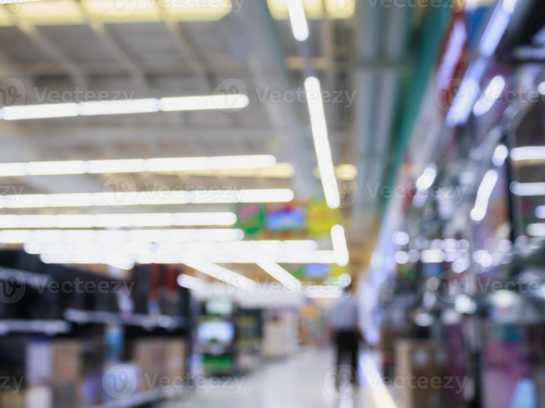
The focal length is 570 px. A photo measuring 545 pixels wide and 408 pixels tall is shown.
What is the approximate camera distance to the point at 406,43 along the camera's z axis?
22.8ft

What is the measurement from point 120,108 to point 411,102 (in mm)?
4212

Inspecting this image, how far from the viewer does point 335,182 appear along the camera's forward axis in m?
11.3

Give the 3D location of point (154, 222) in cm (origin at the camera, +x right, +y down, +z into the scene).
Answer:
(-347, 56, 1681)

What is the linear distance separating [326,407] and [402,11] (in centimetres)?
454

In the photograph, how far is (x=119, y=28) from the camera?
290 inches

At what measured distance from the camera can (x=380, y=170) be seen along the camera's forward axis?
1141 centimetres

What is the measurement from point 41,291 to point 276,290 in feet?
59.1

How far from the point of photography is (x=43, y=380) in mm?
5001

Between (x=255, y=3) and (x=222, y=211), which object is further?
(x=222, y=211)

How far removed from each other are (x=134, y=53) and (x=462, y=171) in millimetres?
5498

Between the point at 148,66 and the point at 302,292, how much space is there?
14.5 meters

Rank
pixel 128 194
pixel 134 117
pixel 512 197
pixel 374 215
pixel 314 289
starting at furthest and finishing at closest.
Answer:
pixel 314 289 → pixel 374 215 → pixel 128 194 → pixel 134 117 → pixel 512 197

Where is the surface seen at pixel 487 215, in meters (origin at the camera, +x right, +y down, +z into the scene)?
(1.30, 0.07, 3.52)

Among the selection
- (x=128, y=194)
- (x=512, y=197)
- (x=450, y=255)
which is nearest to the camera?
(x=512, y=197)

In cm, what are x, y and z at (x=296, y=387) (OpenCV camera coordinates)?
(40, 310, 968)

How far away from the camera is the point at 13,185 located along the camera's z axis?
14156 mm

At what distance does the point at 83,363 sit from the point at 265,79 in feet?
12.7

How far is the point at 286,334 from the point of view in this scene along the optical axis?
68.3 feet

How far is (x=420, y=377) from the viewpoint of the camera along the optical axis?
4.91 meters

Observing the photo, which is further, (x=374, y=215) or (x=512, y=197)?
(x=374, y=215)

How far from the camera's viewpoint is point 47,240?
19495 mm

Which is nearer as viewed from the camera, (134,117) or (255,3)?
(255,3)
